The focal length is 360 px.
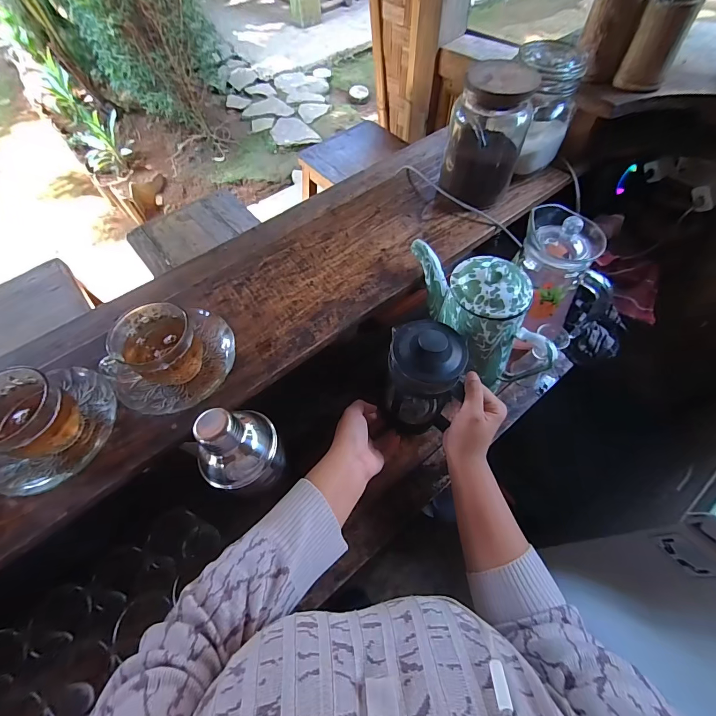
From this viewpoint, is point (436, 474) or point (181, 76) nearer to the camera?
point (436, 474)

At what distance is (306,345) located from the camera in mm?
448

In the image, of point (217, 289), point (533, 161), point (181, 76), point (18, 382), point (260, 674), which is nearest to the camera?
point (260, 674)

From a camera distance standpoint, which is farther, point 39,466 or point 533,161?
point 533,161

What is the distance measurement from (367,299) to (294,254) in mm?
134

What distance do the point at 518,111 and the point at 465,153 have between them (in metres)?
0.08

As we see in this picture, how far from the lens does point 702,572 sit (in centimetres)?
55.6

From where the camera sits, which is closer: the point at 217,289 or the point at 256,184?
the point at 217,289

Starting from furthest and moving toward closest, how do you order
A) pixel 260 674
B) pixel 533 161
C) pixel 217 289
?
pixel 533 161
pixel 217 289
pixel 260 674

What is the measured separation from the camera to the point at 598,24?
51.0 cm

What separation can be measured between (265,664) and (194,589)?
0.11 metres

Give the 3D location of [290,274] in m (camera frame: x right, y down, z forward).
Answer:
(-0.096, -0.118, 0.507)

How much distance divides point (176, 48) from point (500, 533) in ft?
8.80

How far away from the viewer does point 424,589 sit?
115.5 cm

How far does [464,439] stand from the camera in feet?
1.36

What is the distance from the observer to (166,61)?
1966mm

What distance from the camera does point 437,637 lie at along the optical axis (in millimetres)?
260

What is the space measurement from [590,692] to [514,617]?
0.366 feet

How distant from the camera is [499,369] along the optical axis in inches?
20.18

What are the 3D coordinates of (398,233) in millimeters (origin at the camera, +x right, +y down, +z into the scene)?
(61, -187, 542)

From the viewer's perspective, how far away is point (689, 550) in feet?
1.81

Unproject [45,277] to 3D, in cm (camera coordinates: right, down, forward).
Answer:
(-73.7, -19.1, 84.9)

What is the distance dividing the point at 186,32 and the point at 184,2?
12.5 centimetres
